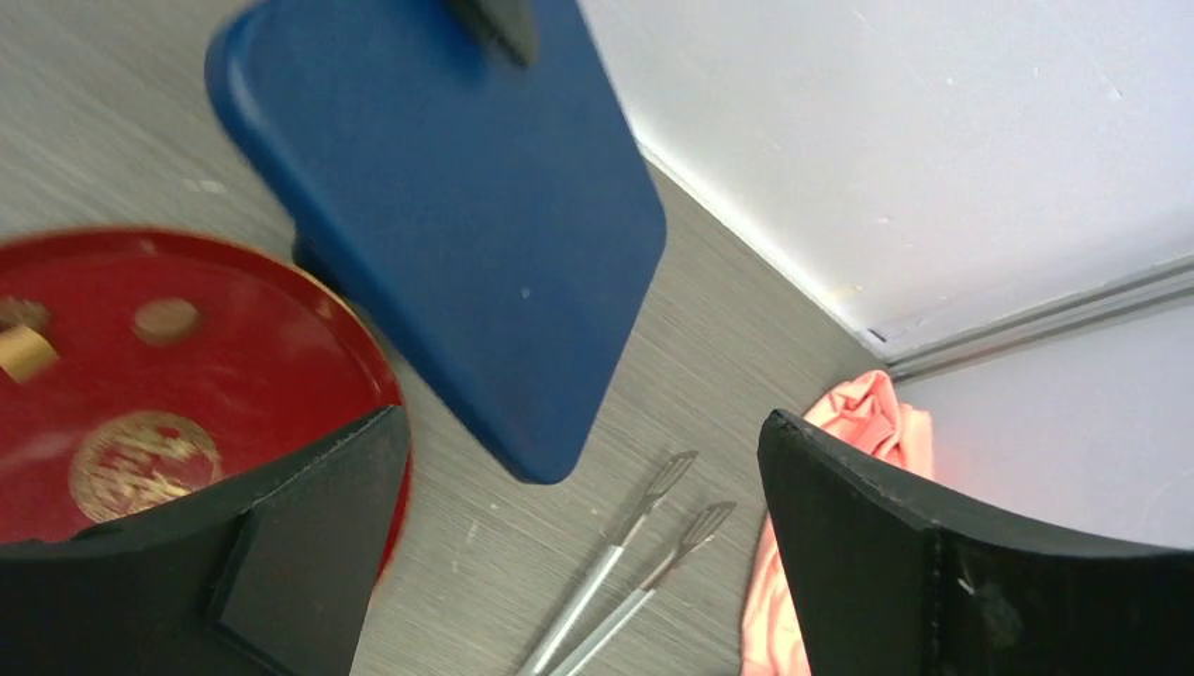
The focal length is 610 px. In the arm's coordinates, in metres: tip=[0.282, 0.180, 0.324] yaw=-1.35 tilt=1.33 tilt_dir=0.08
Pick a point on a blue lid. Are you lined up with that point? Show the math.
Blue lid: at (449, 165)
Spot straight below the gripper: (340, 540)
Offset right in the picture ≈ -0.031 m, after correcting for the viewing angle (in raw pixels, the point is right of the landing spot)
Offset up in the picture ≈ 0.087 m
Picture right, in the arm's axes = (cos(yaw), sin(yaw)) = (cos(-1.35), sin(-1.35)) = (0.219, -0.976)
Picture up, in the arm's axes = (-sin(yaw), cos(yaw)) = (0.976, 0.219)
Move = offset right * picture right + offset up * picture up = -0.031 * (0.219, -0.976) + 0.087 * (0.976, 0.219) = (0.078, 0.049) m
New position = tip + move = (0.282, 0.180) + (0.078, 0.049) = (0.360, 0.229) m
Distance to move = sqrt(0.078^2 + 0.049^2) = 0.092 m
Lined up (within 0.02 m)? 0.092 >= 0.02, so no
